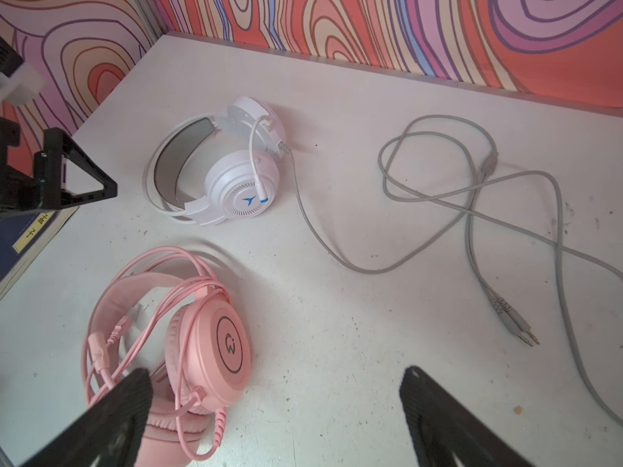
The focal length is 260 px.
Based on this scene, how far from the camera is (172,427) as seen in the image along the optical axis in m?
0.206

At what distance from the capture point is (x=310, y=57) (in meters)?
0.526

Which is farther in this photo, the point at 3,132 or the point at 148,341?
the point at 148,341

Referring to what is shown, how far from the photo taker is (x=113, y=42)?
0.548 m

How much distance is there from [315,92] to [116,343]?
470 mm

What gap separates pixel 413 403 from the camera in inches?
3.71

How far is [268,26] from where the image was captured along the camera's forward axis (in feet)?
1.713

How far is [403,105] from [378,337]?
0.335 m

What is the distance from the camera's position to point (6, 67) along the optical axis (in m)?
0.188

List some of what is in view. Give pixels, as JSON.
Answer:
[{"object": "grey cable", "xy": [471, 210]}]

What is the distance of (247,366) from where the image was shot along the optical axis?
275mm

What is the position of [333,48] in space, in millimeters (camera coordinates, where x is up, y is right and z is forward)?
(333, 38, 511)

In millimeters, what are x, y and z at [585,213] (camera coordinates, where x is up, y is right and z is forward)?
(21, 312, 351)

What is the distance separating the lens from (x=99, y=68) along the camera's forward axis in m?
0.537

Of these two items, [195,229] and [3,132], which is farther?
[195,229]

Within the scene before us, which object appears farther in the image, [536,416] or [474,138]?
[474,138]

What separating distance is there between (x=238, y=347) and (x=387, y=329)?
0.546ft

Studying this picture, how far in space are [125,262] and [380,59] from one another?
541mm
